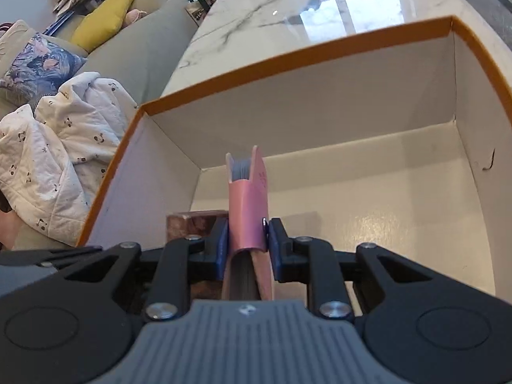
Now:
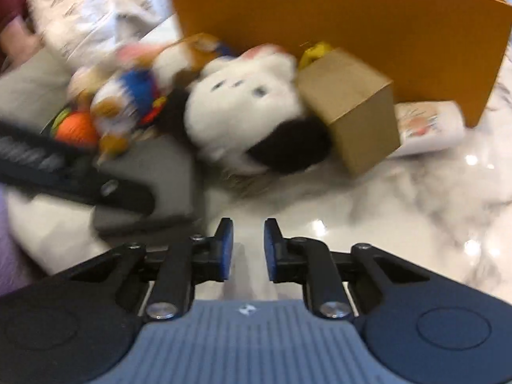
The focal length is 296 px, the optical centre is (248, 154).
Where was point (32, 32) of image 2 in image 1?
[7, 209]
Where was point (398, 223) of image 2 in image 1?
out of view
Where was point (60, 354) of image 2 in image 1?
on the gripper
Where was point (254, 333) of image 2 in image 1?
on the gripper
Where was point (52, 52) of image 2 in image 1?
[32, 227]
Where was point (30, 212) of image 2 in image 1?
out of view
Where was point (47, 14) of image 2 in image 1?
[10, 188]
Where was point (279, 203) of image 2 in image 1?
out of view
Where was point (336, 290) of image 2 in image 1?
on the gripper
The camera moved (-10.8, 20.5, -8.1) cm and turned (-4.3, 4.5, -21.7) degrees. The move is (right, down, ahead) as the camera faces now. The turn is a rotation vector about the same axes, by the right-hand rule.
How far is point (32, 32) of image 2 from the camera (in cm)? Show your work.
Same point in image 1: (7, 209)
Lens distortion: too large to triangulate
Depth ≈ 69.5 cm
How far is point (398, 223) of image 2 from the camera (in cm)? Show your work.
Same point in image 1: out of view, so can't triangulate
Depth ≈ 18.0 cm
